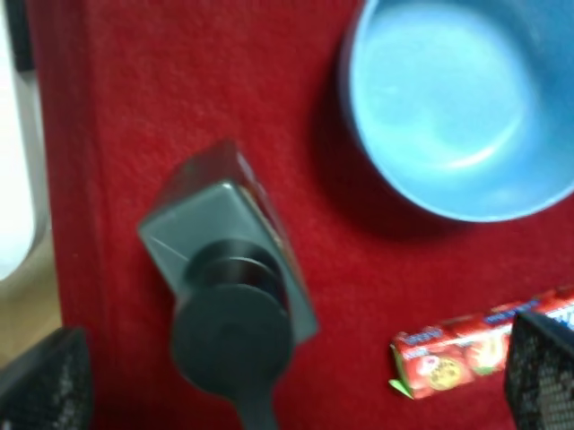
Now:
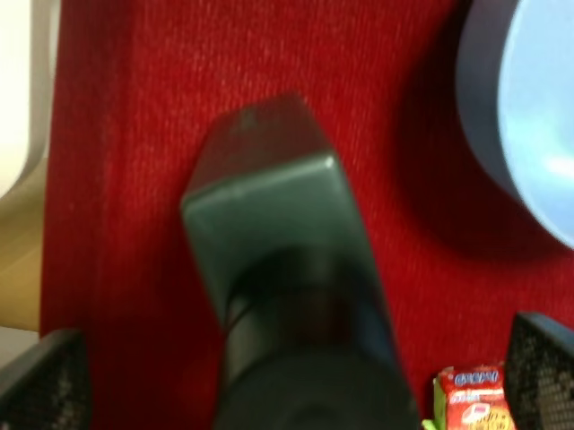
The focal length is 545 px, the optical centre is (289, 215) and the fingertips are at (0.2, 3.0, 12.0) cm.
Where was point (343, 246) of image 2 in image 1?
[251, 237]
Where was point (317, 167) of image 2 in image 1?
[218, 190]
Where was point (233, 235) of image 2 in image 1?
[176, 243]
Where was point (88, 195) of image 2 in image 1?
[86, 245]
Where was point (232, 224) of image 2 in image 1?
[173, 236]
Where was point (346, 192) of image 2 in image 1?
[244, 201]
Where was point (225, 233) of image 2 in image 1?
[170, 243]
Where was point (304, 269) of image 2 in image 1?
[227, 252]
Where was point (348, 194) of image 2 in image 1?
[246, 203]
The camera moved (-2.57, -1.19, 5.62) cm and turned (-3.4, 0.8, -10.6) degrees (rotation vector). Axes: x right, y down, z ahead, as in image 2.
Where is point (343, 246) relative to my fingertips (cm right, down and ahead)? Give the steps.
In image 1: (251, 237)
Lens distortion: small
Without the rotation = (251, 237) rotated by (3.4, -0.8, 10.6) degrees = (243, 197)
Shift in x = 243 - 343 = -100 px
Pixels from centre = 243 - 289 = -46 px
Depth = (focal length × move right - pixels from centre × move ahead) / shift = (545 × (-2.57) - (-46) × 5.62) / (-100) = (-1400.65 - (-258.52)) / (-100) = -1142.13 / (-100) = 11.4 cm
Right of the camera = (x - centre x) × depth / focal length = (343 - 289) × 11.4 / 545 = 1.1 cm
Down from the camera = (y - centre y) × depth / focal length = (246 - 215) × 11.4 / 545 = 0.6 cm
From the fingertips = (right, down, depth) - fingertips = (1.1, 0.6, 11.4) - (0.2, 3.0, 12.0) = (0.9, -2.4, -0.6) cm
Between the fingers? no
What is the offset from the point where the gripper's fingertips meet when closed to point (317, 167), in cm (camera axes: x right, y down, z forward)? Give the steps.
In image 1: (218, 190)
Lens distortion: small
Without the rotation = (218, 190) rotated by (3.4, -0.8, 10.6) degrees = (219, 144)
Shift in x = 219 - 317 = -98 px
Pixels from centre = 219 - 289 = -70 px
Depth = (focal length × move right - pixels from centre × move ahead) / shift = (545 × (-2.57) - (-70) × 5.62) / (-98) = (-1400.65 - (-393.4)) / (-98) = -1007.25 / (-98) = 10.3 cm
Right of the camera = (x - centre x) × depth / focal length = (317 - 289) × 10.3 / 545 = 0.5 cm
Down from the camera = (y - centre y) × depth / focal length = (167 - 215) × 10.3 / 545 = -0.9 cm
From the fingertips = (right, down, depth) - fingertips = (0.5, -0.9, 10.3) - (0.2, 3.0, 12.0) = (0.3, -3.9, -1.7) cm
Between the fingers? no
